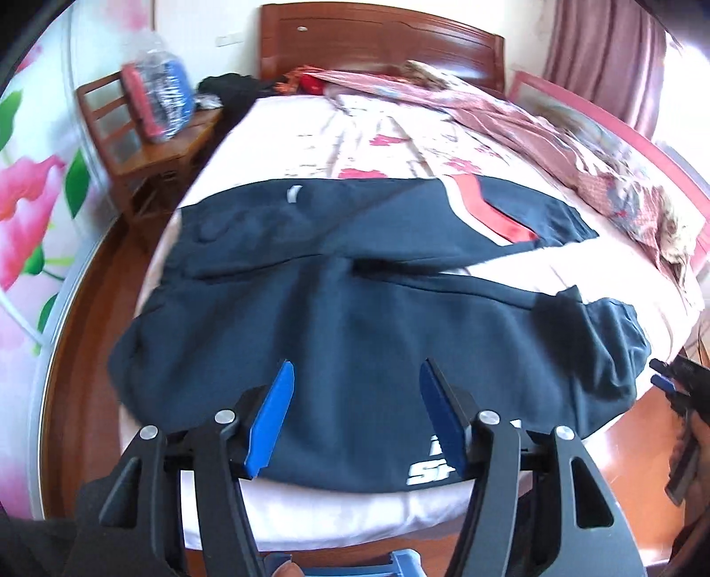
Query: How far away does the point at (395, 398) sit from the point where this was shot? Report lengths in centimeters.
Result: It's about 22.6 centimeters away.
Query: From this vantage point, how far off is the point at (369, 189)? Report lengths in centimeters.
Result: It's 41.2 centimeters away.
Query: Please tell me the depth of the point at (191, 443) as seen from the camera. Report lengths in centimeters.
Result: It's roughly 6.5 centimeters from the lens.
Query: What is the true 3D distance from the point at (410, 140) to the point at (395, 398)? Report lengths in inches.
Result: Estimated: 26.8 inches.
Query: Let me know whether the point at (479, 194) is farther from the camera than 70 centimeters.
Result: No.
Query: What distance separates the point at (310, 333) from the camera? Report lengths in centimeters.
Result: 22.2 centimeters.
